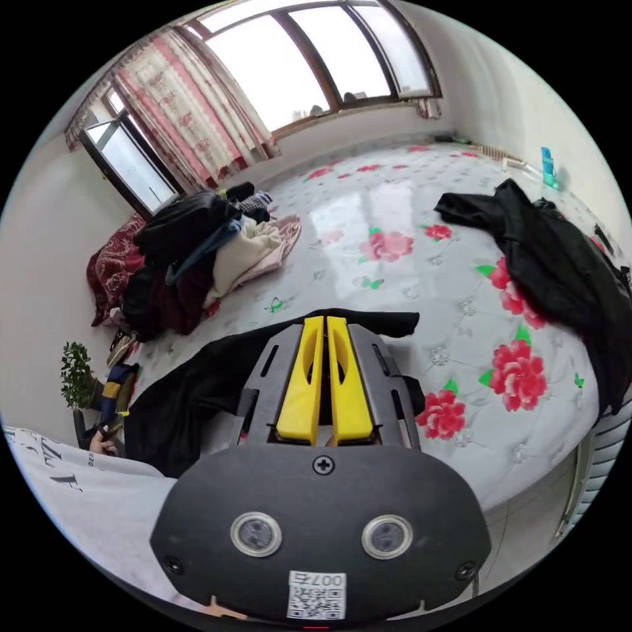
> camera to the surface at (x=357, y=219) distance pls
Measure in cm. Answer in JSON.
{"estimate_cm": 59.5}
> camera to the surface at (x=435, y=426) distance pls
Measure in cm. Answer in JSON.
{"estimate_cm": 23.0}
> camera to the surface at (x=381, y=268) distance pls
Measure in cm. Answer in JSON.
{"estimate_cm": 43.7}
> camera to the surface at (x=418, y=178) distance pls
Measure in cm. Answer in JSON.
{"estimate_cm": 64.6}
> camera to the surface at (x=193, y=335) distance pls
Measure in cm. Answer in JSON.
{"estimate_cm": 62.4}
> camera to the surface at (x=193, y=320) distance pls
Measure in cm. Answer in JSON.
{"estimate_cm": 63.3}
